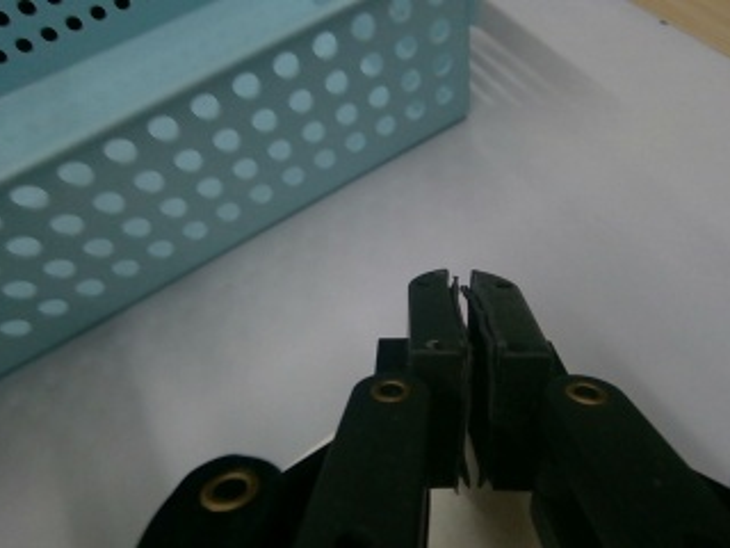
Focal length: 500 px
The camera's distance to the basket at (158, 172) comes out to 17.5 centimeters.
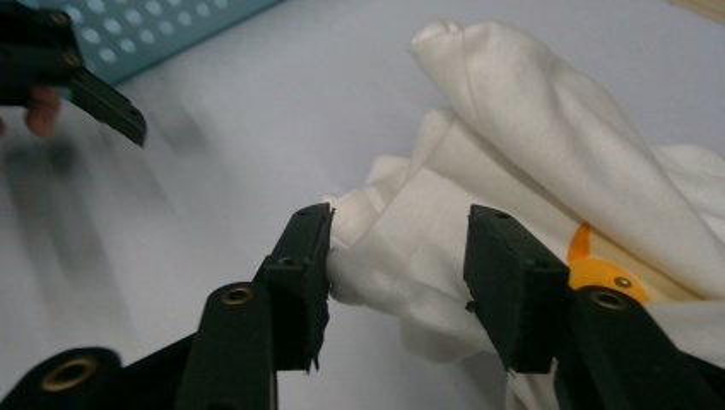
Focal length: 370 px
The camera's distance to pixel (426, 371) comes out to 16.2 centimeters.
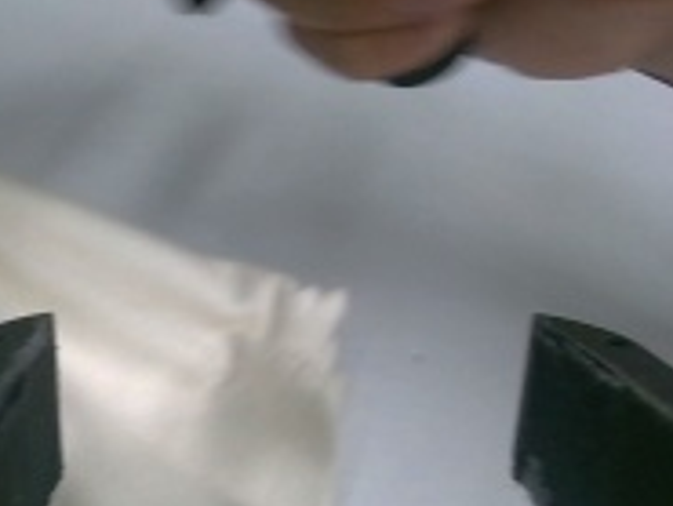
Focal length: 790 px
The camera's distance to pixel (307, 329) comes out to 20.6 centimeters.
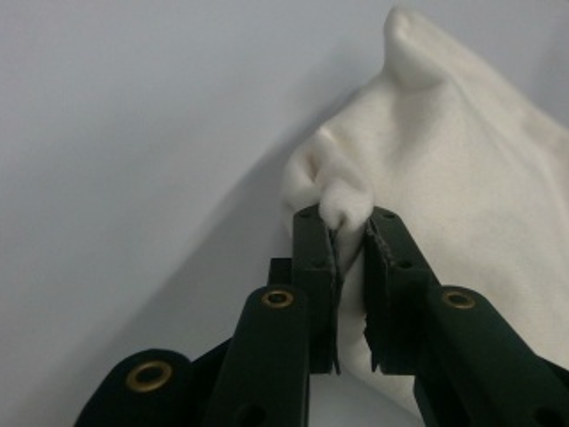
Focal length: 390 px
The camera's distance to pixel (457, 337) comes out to 6.0 centimeters.
